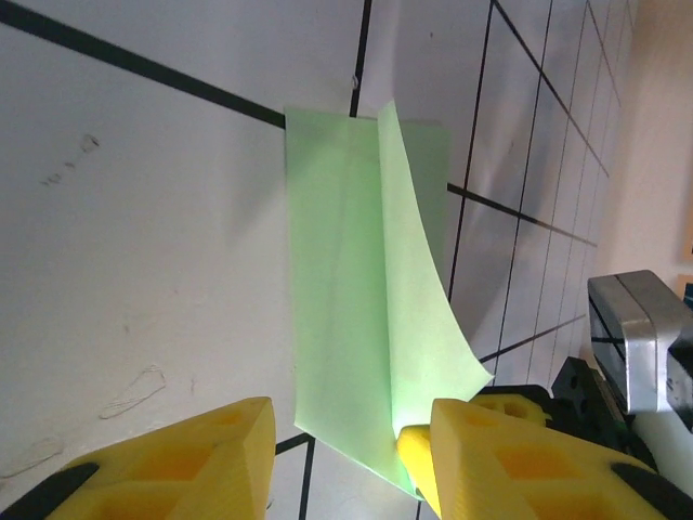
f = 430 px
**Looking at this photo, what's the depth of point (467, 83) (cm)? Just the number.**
20.7

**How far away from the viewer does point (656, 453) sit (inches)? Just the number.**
6.5

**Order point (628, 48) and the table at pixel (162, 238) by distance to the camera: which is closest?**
table at pixel (162, 238)

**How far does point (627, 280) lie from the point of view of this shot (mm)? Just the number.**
166

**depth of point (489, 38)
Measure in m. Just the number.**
0.220

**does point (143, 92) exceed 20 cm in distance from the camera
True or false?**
false

